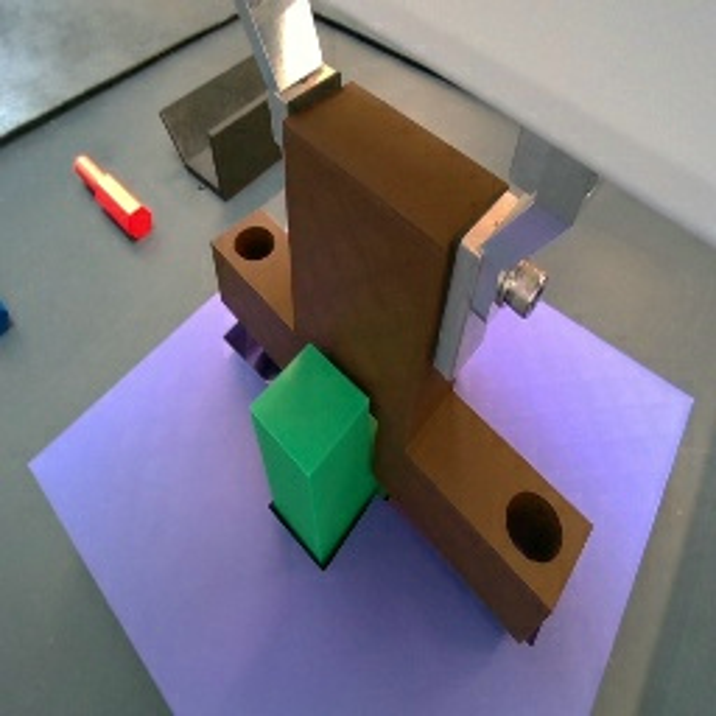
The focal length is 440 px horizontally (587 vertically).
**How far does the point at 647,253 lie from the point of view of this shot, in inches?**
13.6 in.

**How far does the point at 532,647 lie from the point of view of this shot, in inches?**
6.4 in.

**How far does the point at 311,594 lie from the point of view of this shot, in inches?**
6.8 in.

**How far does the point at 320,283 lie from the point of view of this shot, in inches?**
6.2 in.

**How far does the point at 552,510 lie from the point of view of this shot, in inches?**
6.2 in.

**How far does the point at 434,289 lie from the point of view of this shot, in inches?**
4.6 in.

